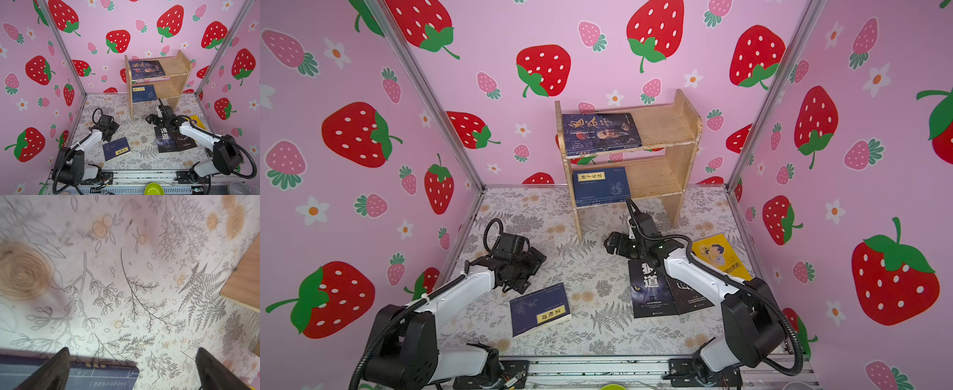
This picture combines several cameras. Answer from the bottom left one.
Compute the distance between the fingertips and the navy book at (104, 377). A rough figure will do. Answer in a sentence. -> Distance from the claw tips to the navy book at (104, 377) is estimated at 8cm.
